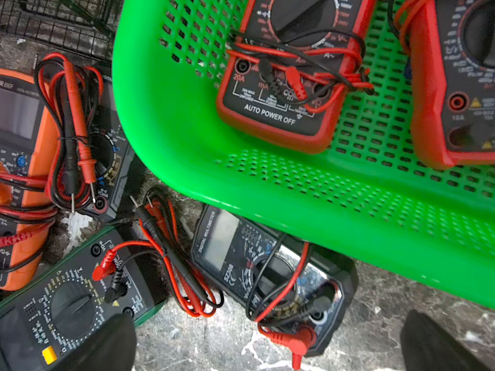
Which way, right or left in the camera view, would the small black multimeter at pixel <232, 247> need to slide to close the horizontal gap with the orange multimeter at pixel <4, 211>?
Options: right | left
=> left
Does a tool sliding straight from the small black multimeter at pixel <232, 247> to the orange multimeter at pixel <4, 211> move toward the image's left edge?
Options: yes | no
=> yes
